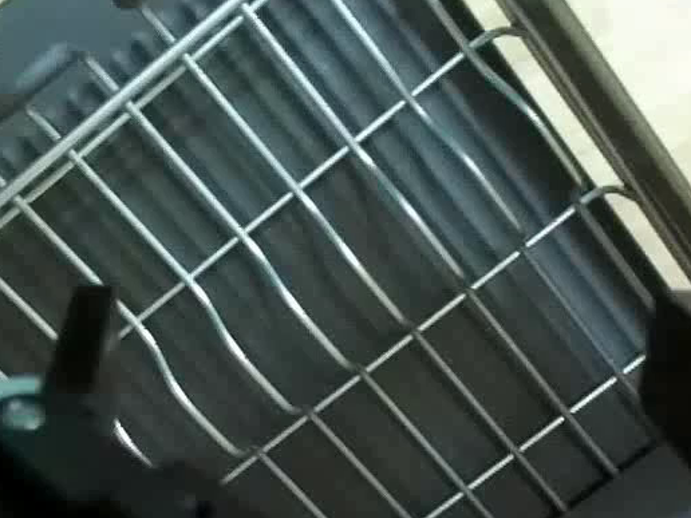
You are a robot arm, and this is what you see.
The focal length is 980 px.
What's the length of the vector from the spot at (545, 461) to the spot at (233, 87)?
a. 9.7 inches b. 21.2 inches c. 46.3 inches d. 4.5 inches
a.
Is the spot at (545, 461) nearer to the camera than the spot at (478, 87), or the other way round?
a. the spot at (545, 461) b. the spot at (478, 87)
b.
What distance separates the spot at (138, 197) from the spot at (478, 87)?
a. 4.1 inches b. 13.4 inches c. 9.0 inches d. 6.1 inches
d.
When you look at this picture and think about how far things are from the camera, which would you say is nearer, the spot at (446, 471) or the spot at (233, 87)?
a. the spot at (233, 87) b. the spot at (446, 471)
a.
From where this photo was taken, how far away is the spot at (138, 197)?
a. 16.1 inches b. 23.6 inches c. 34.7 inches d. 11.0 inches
a.
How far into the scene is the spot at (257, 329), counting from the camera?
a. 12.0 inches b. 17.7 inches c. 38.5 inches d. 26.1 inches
b.
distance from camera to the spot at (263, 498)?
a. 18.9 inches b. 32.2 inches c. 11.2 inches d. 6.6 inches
a.
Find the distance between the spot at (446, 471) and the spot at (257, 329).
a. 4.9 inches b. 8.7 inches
a.
